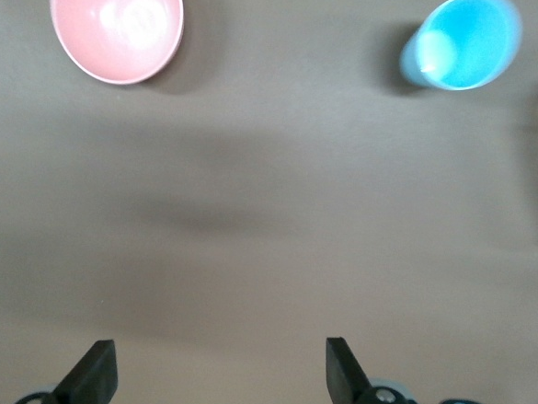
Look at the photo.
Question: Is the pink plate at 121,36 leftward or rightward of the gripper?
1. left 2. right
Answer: 1

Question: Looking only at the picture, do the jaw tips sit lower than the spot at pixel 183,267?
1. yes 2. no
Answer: 1

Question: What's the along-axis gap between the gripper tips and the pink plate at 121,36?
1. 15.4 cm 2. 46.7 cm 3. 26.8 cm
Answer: 3

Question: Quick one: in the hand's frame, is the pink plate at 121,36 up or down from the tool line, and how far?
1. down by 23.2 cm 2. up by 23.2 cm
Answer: 2

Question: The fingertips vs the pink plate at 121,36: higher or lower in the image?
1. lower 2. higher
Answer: 1

